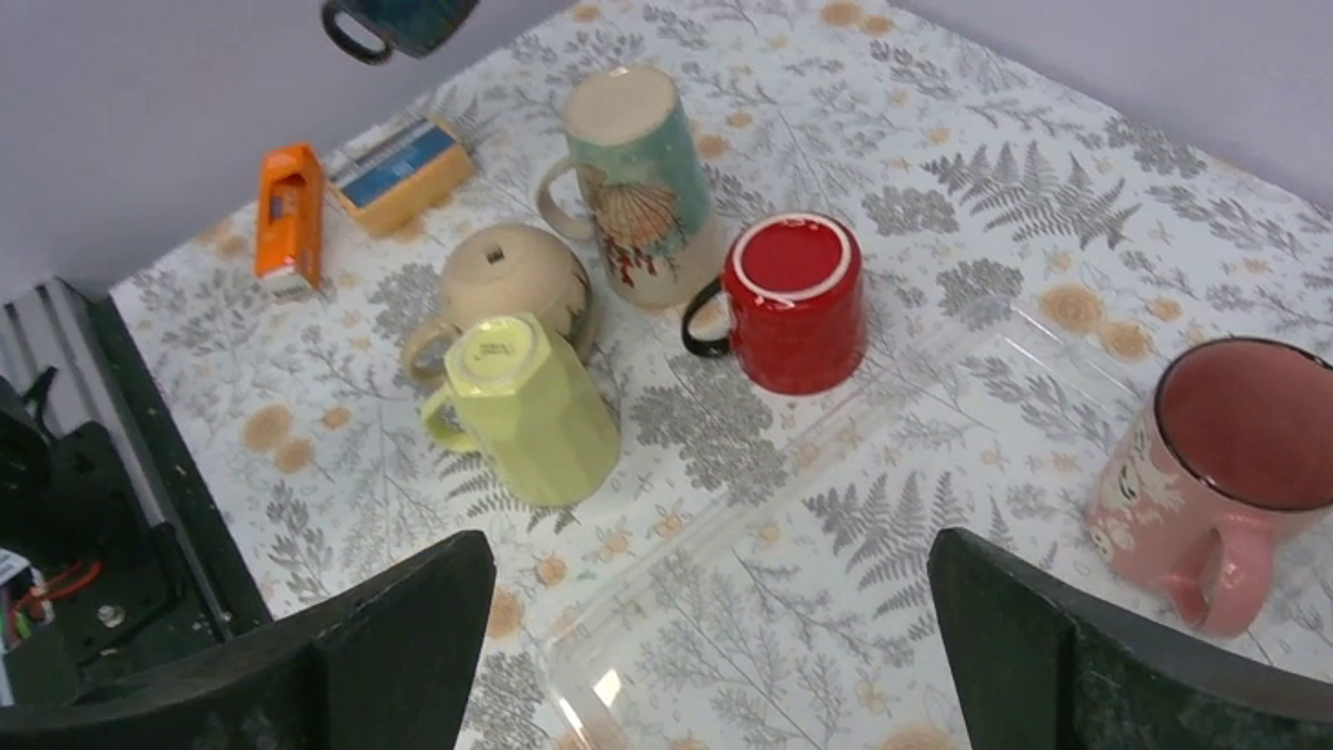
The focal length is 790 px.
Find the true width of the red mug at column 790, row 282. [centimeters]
10.0 centimeters
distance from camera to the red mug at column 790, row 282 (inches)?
Approximately 18.1 inches.
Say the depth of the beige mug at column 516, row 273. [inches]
19.5 inches.
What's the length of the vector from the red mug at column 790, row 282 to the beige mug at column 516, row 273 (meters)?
That's roughly 0.172 meters.
